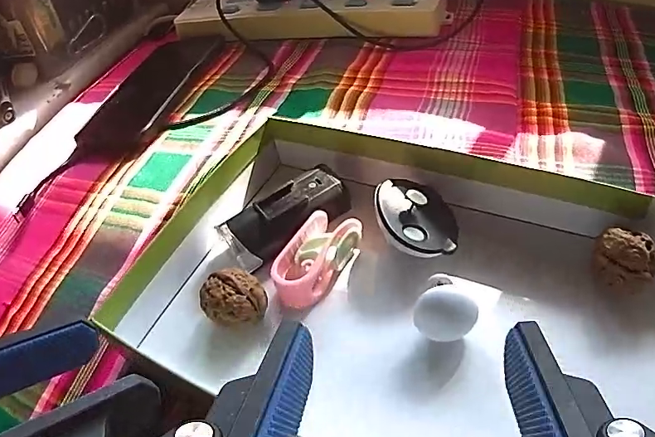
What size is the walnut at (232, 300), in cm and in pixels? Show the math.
Physical span ≈ 2.6 cm
Endpoints: (230, 267), (235, 329)
Apparent span = √((235 - 230)² + (329 - 267)²) = 62 px
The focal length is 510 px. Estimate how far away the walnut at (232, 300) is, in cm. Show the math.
Depth = focal length × physical span / apparent span = 510 × 2.6 / 62 = 21.4 cm
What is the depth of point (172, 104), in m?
0.35
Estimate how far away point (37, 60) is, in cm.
44.0
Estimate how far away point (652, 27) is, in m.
0.42
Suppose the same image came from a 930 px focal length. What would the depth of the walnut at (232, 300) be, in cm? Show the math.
Depth = focal length × physical span / apparent span = 930 × 2.6 / 62 = 39.0 cm
